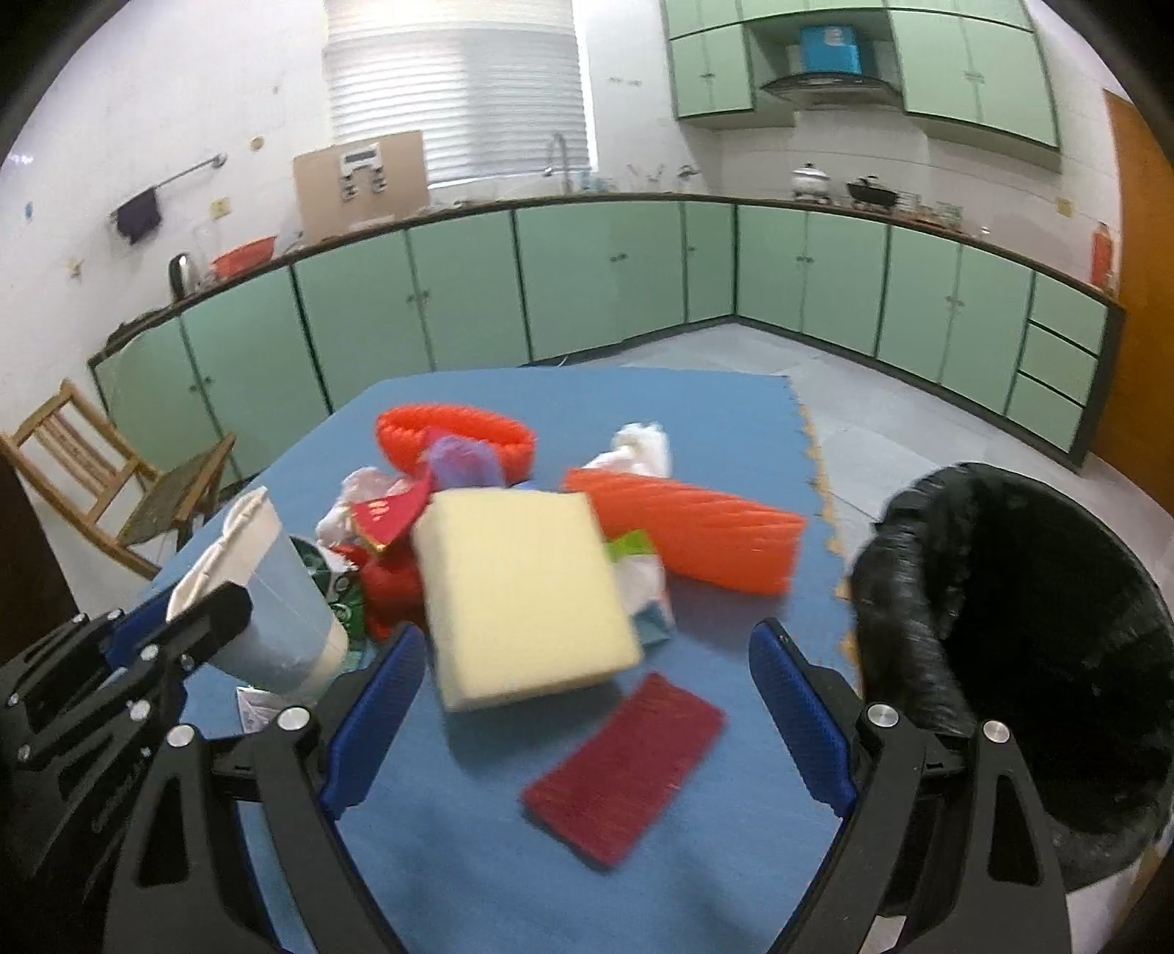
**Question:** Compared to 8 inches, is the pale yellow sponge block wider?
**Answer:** no

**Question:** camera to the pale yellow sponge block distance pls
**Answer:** It's 7.3 inches away.

